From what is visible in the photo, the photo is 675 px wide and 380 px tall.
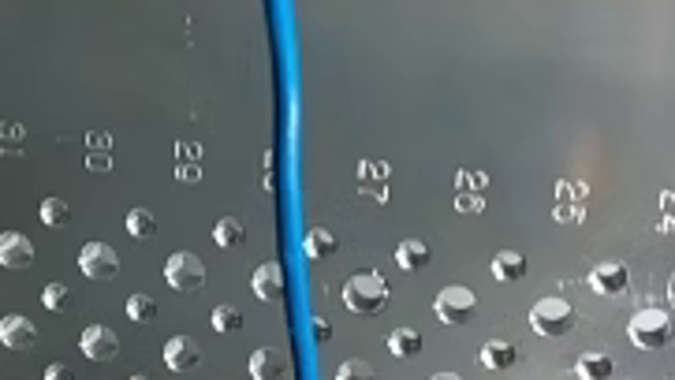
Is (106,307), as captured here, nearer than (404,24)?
No

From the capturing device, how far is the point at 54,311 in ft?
0.832

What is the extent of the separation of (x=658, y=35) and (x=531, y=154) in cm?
3.2

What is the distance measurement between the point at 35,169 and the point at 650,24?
0.131 meters

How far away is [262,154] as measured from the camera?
23.6 cm

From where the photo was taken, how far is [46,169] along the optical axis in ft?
0.805

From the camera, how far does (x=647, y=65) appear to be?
21.8cm

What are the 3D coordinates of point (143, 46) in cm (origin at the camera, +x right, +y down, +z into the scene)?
(-4.0, -2.9, 23.5)

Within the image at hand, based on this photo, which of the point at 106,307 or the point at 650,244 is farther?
the point at 106,307

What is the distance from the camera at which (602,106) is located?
0.725ft

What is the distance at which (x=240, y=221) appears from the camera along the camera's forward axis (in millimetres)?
240

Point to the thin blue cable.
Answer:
(285,113)

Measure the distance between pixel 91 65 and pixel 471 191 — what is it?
0.274 feet

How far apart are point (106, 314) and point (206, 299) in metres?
0.024

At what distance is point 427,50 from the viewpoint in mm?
225

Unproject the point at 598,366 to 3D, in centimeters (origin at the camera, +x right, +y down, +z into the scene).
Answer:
(5.5, 3.7, 23.6)

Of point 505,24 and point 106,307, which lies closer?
point 505,24

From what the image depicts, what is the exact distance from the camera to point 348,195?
235 mm
